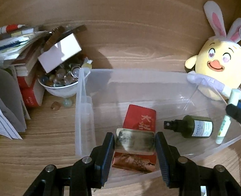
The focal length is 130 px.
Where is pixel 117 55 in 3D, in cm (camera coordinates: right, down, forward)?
(-0.9, -10.2, 29.5)

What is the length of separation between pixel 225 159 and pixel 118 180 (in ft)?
0.79

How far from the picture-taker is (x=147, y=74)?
0.694 feet

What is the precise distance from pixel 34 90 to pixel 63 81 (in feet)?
0.19

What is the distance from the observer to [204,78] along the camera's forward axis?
248 mm

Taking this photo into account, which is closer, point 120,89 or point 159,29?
point 120,89

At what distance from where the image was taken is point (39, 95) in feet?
0.67

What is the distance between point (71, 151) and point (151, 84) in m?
0.18

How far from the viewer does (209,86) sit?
0.765 ft

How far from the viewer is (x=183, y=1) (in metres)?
0.21

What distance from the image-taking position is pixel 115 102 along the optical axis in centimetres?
24.8

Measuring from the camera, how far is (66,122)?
0.21 m

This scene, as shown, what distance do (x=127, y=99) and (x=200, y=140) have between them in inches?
6.73

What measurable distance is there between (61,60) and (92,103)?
9.7 cm

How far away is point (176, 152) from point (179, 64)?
340 mm

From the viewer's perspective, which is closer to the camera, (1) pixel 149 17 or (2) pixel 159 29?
(1) pixel 149 17

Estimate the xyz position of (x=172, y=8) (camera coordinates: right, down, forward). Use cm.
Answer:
(11.5, -21.2, 22.6)

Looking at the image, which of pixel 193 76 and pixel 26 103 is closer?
pixel 26 103

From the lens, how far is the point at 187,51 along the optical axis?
327 mm

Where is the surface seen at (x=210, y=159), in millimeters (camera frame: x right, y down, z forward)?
(167, 116, 178)

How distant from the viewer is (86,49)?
0.870ft
